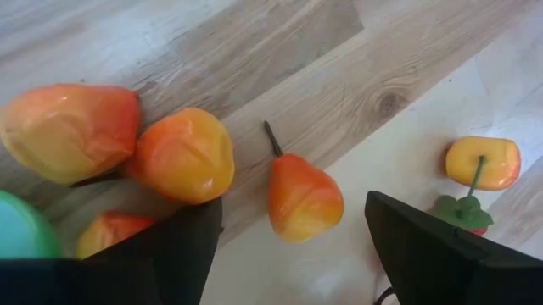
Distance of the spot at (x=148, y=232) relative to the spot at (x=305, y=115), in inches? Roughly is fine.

The distance is about 3 in.

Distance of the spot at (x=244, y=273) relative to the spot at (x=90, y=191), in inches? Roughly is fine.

The distance is about 3 in.

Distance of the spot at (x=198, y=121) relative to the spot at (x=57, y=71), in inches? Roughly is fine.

The distance is about 2 in.

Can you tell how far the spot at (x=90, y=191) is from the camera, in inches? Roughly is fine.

4 in from the camera.

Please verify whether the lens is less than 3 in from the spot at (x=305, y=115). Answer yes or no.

No

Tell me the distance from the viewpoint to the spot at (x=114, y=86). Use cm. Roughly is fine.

The spot at (x=114, y=86) sits about 9 cm away.

